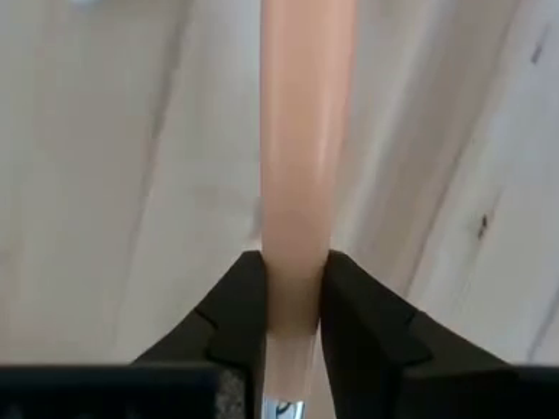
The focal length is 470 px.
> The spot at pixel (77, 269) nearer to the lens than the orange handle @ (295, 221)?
Nope
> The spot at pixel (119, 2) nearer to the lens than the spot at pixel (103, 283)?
Yep
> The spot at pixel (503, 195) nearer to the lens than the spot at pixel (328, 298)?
Nope
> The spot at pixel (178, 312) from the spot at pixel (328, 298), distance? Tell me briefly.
About 12.1 centimetres, straight-line.
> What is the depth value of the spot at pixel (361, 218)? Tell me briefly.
Around 20.0 centimetres.
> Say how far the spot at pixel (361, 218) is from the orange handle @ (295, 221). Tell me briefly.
11.0 centimetres or so.
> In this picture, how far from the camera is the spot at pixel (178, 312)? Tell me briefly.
Looks like 19.6 centimetres.
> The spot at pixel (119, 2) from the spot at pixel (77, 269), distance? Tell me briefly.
Around 10.2 centimetres, point to point.
